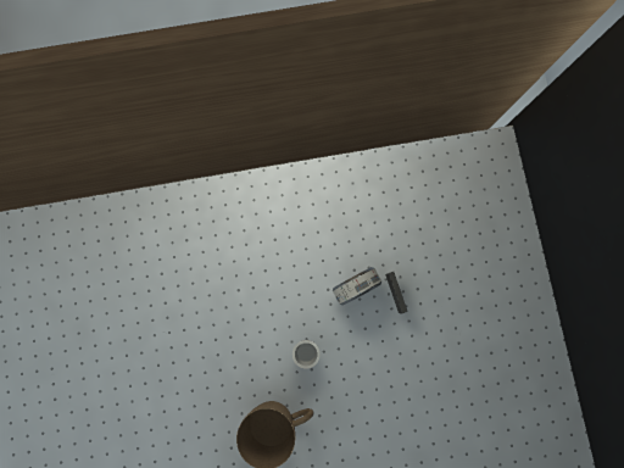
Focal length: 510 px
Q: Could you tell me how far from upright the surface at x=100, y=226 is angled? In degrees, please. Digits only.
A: 90
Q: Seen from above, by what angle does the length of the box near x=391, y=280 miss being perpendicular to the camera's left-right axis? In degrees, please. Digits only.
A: 18
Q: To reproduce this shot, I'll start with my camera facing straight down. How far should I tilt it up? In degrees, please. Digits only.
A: 8
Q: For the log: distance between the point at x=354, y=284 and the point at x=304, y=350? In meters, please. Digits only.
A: 0.163
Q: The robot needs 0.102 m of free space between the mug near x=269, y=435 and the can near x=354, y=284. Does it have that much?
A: yes
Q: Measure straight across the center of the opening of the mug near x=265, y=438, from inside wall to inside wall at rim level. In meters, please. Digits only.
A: 0.091
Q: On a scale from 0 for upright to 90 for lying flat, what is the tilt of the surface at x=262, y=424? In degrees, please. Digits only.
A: 90
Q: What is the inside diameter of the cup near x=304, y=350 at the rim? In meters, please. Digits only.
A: 0.039
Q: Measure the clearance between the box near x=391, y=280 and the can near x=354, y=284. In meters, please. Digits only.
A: 0.017
